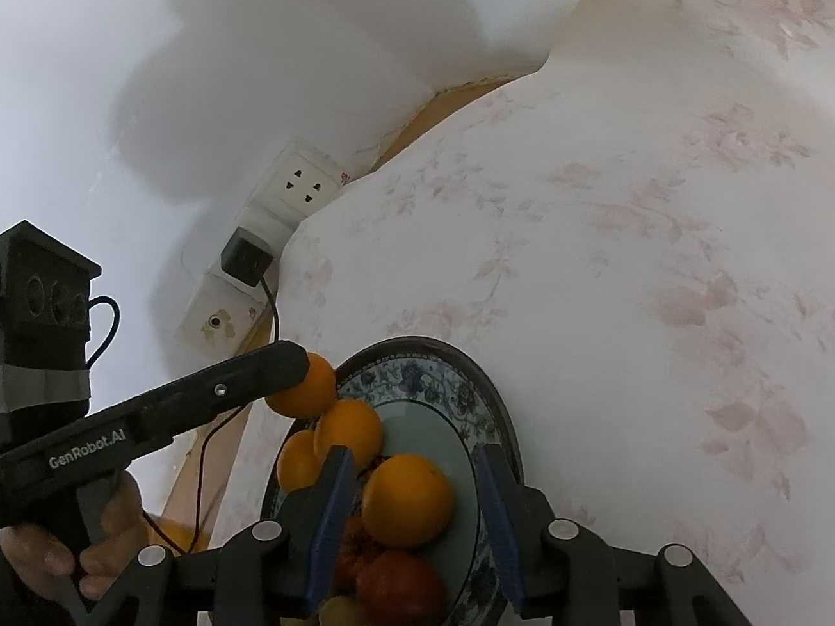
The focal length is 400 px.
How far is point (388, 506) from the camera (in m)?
0.128
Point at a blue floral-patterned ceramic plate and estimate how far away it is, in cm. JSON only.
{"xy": [436, 402], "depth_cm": 17.1}
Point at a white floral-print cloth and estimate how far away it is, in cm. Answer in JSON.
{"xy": [674, 237], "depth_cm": 12.4}
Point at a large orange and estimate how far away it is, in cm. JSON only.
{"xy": [408, 498], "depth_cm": 12.7}
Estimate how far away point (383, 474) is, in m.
0.135
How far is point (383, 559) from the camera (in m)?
0.124
